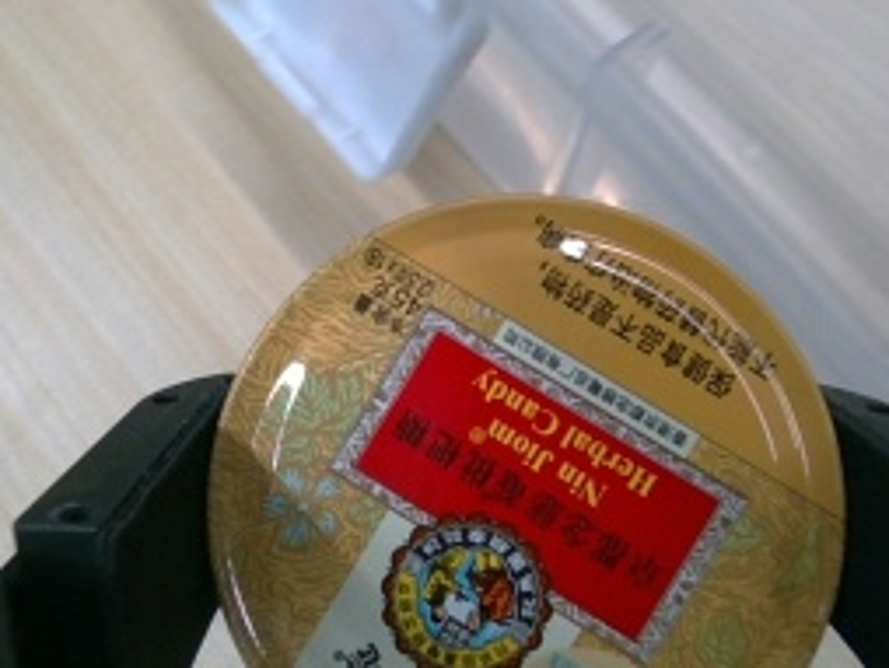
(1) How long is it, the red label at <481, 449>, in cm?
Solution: 3.4 cm
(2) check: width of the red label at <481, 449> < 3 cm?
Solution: Yes
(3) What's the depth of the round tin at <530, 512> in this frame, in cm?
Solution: 7.9 cm
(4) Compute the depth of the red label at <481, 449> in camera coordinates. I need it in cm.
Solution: 7.9 cm
